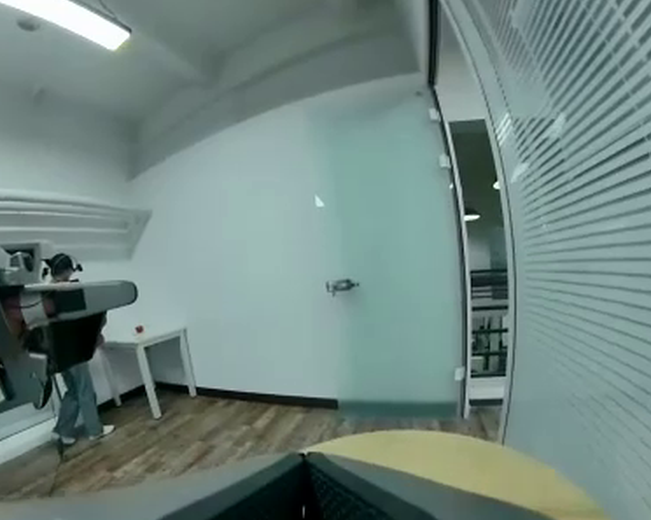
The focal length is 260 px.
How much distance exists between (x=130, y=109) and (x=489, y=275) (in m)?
3.75

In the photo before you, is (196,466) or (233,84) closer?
(196,466)

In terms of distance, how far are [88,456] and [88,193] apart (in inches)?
93.64

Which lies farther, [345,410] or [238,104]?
[238,104]

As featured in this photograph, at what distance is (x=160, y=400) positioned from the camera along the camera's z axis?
2100 millimetres

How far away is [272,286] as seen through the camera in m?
2.00

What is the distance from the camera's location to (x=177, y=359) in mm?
2298

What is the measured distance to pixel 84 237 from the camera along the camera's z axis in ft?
6.75

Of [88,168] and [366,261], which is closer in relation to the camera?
[366,261]

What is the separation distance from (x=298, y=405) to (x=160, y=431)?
1181 millimetres

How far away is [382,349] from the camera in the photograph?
1751mm

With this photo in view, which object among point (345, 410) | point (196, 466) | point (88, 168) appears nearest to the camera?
point (196, 466)

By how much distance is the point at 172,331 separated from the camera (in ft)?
6.97

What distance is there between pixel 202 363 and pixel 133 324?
947 millimetres

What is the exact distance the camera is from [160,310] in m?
2.38

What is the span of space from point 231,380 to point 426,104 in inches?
103.62

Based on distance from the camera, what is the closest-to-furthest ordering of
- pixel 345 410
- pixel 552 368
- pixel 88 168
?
pixel 552 368 → pixel 345 410 → pixel 88 168

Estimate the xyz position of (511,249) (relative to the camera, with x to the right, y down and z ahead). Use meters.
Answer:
(0.581, -0.057, 0.759)

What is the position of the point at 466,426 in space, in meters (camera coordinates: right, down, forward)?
(1.036, 1.121, 1.521)

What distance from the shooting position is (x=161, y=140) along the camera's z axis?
2.38 meters

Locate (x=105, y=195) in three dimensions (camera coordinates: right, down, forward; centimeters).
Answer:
(-220.9, -78.4, 227.2)

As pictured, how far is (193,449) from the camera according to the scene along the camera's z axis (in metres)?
1.39

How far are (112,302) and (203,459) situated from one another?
1.73 m
